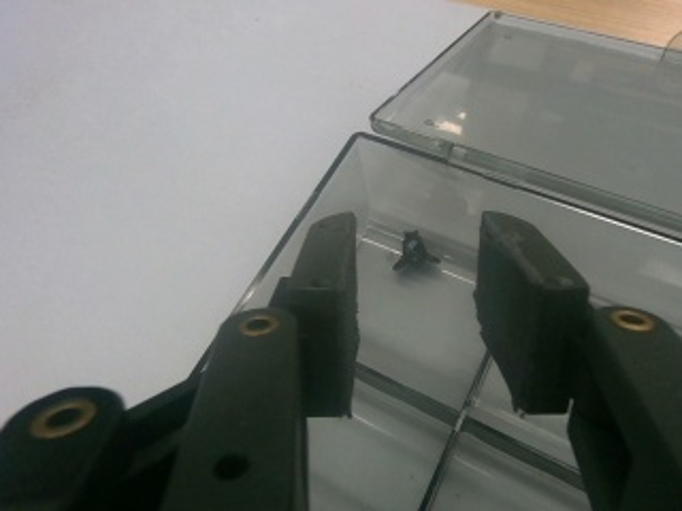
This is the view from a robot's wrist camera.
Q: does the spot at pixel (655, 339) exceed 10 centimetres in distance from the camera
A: No.
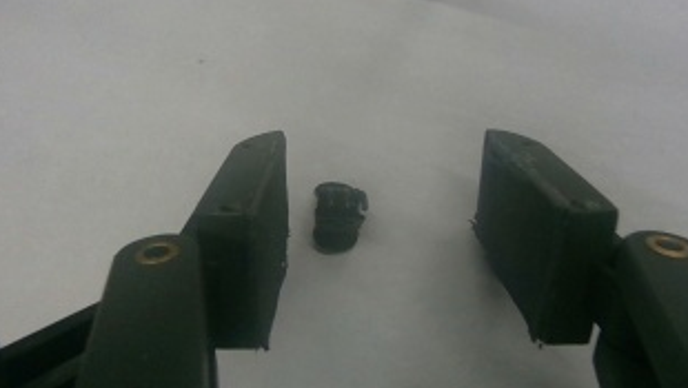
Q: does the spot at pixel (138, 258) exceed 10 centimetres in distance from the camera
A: No.
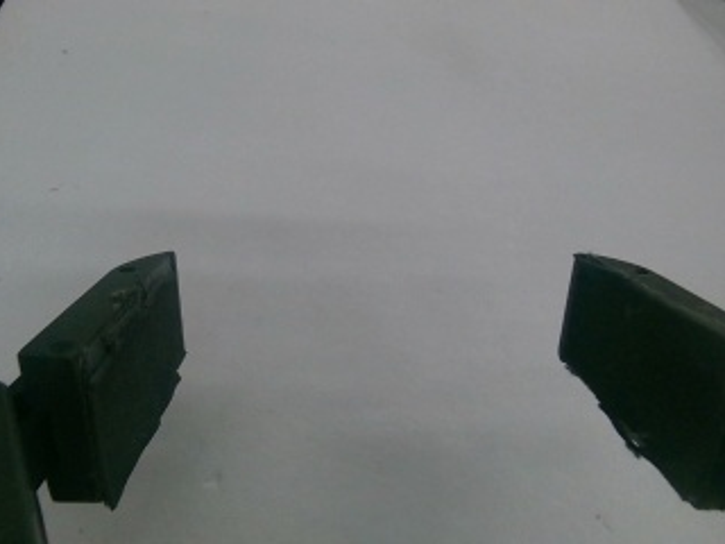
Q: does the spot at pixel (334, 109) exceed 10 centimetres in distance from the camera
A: Yes.
